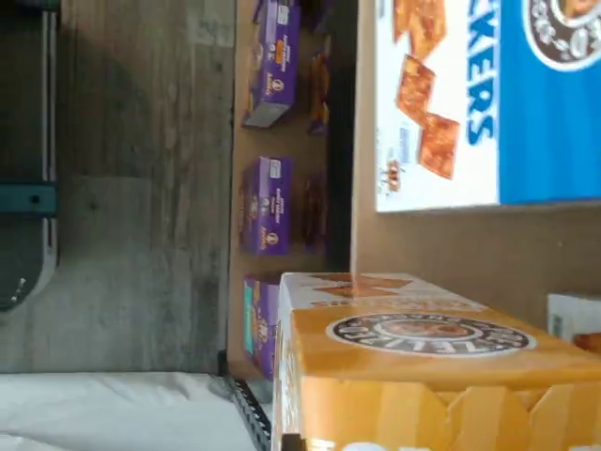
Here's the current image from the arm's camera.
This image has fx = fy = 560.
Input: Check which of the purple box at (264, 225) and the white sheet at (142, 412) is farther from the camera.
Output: The white sheet
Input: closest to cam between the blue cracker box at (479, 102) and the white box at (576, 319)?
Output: The blue cracker box
